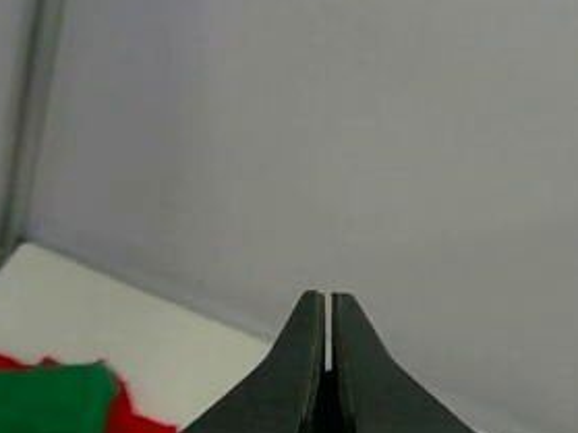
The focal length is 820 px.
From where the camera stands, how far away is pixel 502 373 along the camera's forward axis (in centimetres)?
91.9

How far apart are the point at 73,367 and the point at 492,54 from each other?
462mm

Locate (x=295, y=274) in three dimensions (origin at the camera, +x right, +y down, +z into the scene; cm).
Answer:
(0.8, 6.4, 90.4)

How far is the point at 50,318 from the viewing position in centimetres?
87.5

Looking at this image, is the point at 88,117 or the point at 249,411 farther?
the point at 88,117

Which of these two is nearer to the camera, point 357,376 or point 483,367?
point 357,376

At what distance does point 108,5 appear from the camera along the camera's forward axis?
762mm

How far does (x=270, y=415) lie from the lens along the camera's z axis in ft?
0.301

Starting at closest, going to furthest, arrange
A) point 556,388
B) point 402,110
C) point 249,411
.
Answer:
point 249,411, point 402,110, point 556,388

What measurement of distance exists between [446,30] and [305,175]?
0.210 metres

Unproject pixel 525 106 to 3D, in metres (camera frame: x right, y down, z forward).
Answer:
(0.214, -0.099, 0.723)

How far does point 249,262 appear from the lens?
0.909m

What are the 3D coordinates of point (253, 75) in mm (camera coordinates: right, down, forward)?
(-32, -132, 770)

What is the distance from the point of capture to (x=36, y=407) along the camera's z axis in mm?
710

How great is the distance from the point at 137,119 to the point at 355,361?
29.35 inches

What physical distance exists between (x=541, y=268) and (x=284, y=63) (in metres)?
0.334

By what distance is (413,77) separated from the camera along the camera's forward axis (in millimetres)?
733

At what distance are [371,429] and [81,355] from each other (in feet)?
2.642

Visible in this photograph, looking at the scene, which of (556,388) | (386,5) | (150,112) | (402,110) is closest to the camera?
(386,5)

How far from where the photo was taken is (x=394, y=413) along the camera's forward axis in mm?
92

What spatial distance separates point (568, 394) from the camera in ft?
3.004

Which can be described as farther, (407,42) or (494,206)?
(494,206)

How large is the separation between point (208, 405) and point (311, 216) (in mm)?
224
